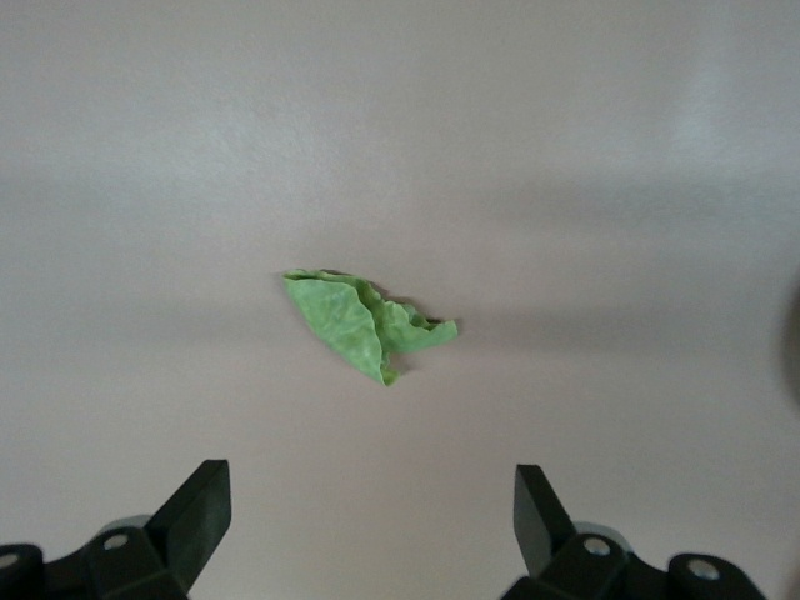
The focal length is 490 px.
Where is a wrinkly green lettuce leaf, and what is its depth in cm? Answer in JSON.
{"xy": [363, 325], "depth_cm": 35.9}
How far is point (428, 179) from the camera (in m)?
0.336
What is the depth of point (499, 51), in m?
0.313
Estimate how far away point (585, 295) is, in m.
0.351
